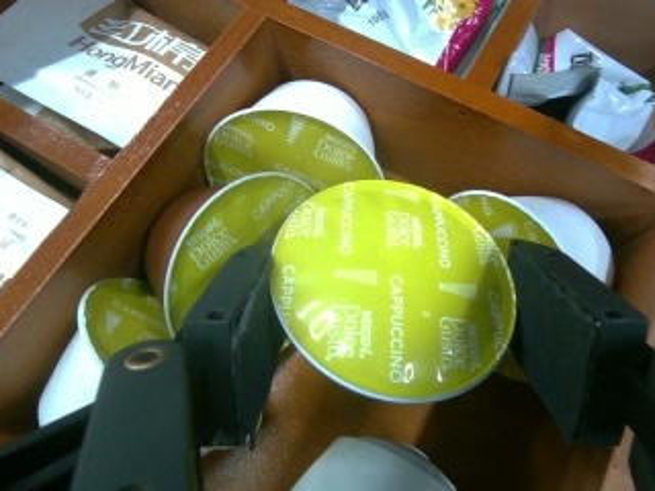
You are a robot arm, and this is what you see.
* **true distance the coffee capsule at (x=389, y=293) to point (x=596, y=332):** 3.4 cm.
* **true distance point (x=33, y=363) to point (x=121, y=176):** 4.7 cm.
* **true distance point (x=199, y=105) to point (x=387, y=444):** 9.7 cm.
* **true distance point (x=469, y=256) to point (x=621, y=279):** 5.8 cm.
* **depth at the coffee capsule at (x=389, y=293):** 8.1 cm.
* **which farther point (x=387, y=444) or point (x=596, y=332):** Point (x=387, y=444).
